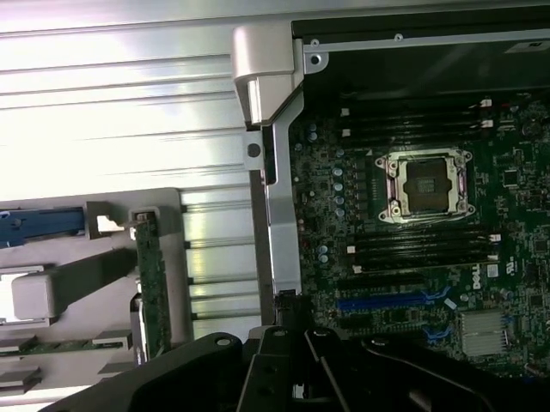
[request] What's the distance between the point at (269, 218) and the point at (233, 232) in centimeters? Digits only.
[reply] 17.0
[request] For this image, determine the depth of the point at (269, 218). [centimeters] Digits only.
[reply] 20.4
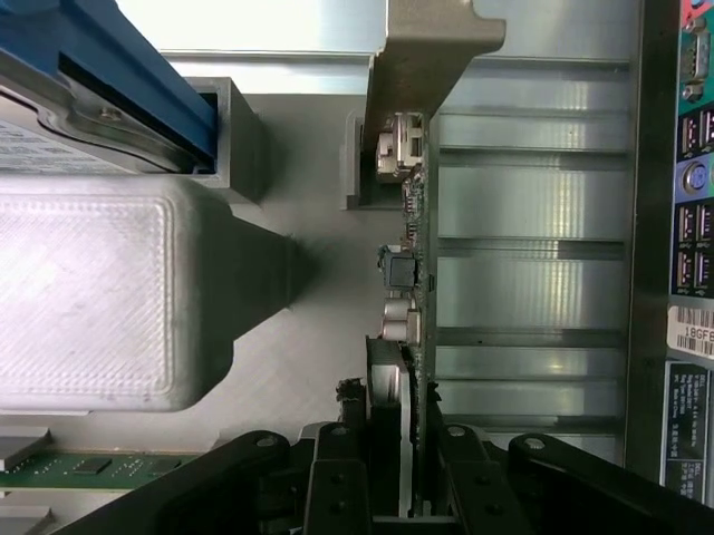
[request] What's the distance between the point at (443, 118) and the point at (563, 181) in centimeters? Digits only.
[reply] 6.0
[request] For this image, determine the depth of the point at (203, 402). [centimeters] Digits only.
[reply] 19.1
